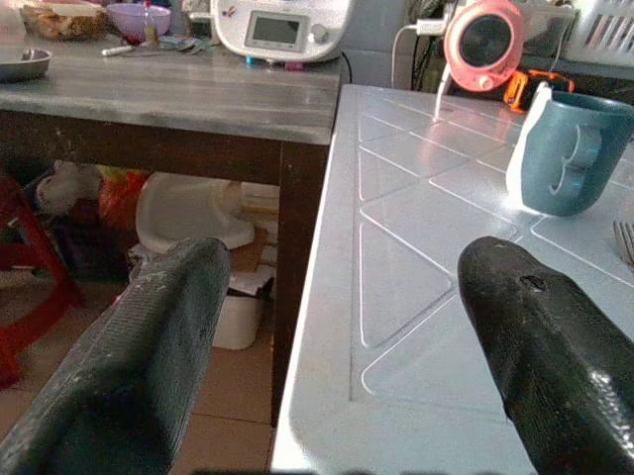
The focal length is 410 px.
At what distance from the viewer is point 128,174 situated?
113.9 cm

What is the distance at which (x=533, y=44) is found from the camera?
742 mm

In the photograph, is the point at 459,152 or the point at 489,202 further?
the point at 459,152

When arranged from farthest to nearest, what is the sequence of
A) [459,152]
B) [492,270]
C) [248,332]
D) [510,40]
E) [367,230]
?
1. [248,332]
2. [510,40]
3. [459,152]
4. [367,230]
5. [492,270]

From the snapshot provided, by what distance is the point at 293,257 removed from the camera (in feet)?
2.07

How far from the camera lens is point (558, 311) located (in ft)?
0.22

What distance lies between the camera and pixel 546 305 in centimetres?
6.9

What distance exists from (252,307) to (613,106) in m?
0.83

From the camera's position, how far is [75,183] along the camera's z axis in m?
1.17

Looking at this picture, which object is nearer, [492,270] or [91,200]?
[492,270]

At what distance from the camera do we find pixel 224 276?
0.325ft

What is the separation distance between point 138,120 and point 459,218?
16.21 inches

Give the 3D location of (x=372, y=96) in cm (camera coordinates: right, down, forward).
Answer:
(9.2, -24.6, 70.5)

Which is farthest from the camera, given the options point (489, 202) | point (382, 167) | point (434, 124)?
point (434, 124)

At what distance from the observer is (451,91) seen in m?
0.78

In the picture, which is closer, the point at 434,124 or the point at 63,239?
the point at 434,124

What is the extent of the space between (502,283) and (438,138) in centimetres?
47.8

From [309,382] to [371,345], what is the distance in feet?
0.12

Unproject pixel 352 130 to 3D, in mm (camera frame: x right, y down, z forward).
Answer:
(40, -137, 517)

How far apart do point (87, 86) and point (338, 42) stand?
471mm

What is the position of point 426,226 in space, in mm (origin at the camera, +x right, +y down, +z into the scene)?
(81, -8, 308)

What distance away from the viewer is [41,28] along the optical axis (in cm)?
84.0

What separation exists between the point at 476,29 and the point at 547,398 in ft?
2.53
